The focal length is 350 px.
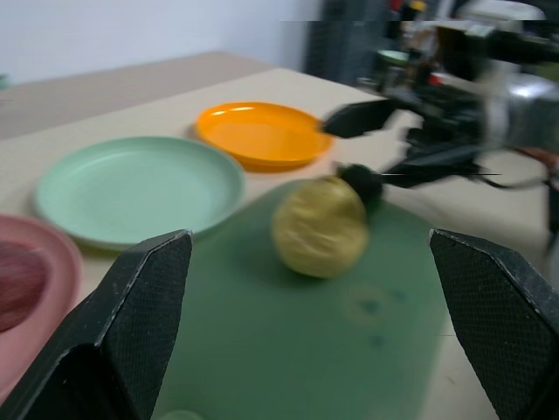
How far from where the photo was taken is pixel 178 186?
14.50 inches

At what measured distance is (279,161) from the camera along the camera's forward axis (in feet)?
1.359

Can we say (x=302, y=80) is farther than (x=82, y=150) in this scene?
Yes

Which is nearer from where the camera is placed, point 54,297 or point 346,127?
point 54,297

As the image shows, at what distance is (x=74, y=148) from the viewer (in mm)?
418

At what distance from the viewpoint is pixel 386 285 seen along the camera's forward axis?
290 millimetres

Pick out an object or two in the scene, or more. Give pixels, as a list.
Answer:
- dark chunk [360, 183]

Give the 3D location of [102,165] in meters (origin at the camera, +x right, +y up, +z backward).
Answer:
(-0.193, 0.050, -0.373)

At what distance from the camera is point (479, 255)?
0.078m

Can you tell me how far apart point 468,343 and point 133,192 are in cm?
33.5

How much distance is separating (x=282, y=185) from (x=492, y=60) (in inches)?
8.99

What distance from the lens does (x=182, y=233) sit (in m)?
0.093

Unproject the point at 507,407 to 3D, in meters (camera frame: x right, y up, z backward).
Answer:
(0.046, -0.039, -0.068)

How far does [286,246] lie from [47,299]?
0.554 ft

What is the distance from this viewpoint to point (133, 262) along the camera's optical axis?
71 mm

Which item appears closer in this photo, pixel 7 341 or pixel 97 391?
pixel 97 391

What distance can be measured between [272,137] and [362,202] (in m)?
0.227

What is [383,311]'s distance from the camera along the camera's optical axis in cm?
26.9
